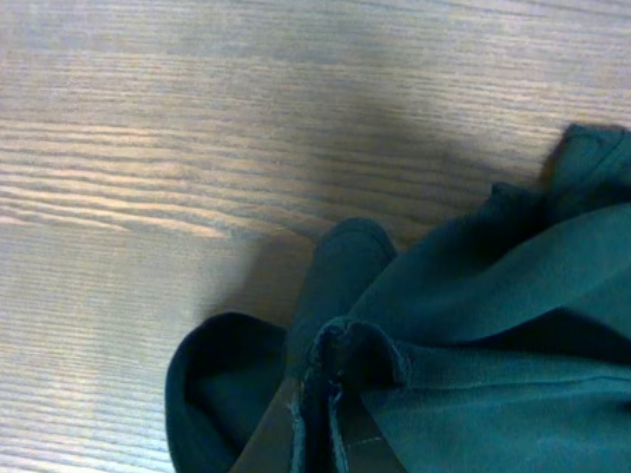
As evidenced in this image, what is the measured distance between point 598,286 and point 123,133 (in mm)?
360

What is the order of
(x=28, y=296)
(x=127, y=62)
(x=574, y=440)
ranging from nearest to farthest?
(x=574, y=440), (x=28, y=296), (x=127, y=62)

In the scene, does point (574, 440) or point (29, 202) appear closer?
point (574, 440)

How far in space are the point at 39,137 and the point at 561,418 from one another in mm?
426

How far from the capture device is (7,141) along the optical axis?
35.0 cm

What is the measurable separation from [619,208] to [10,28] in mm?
482

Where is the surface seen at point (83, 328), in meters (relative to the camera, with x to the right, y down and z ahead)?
(-0.168, 0.067, 0.323)

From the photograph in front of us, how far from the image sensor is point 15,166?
346 mm

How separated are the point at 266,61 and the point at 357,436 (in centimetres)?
33.5

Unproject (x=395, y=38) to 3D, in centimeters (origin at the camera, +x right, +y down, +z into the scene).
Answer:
(6.3, -15.6, 35.4)

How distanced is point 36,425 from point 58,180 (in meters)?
0.179

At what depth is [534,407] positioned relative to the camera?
0.285m

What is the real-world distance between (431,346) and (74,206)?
278mm

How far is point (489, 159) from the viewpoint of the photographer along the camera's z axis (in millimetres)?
334

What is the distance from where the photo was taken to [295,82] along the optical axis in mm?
350

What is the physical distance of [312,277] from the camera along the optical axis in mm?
320

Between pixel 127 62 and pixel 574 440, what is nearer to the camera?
pixel 574 440

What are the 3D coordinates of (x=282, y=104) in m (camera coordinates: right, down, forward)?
(-0.025, -0.102, 0.347)

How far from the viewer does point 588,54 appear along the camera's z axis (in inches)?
13.61

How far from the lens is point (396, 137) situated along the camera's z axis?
1.114 feet

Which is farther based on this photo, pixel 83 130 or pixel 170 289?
pixel 83 130

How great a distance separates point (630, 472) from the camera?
0.932ft

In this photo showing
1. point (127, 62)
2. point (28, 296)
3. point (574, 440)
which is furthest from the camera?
point (127, 62)
